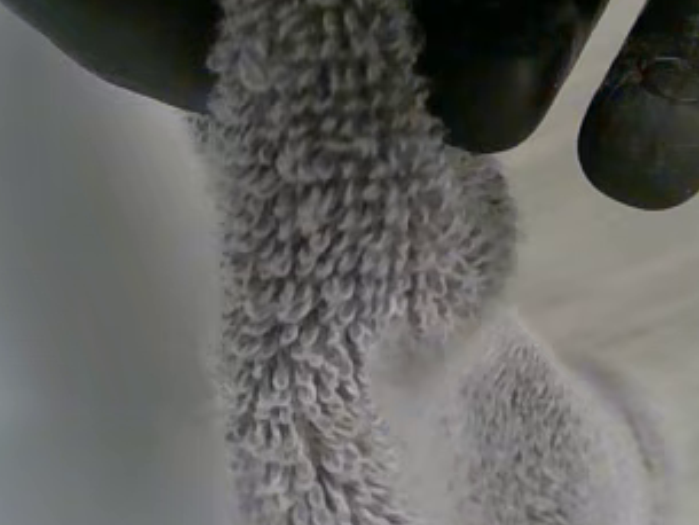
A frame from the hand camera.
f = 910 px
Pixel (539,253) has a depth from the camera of 56.2 cm.
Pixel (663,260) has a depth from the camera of 52.5 cm.
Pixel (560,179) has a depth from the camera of 56.2 cm.
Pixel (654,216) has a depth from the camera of 53.1 cm.
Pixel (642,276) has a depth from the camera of 53.0 cm.
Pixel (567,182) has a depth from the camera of 55.9 cm.
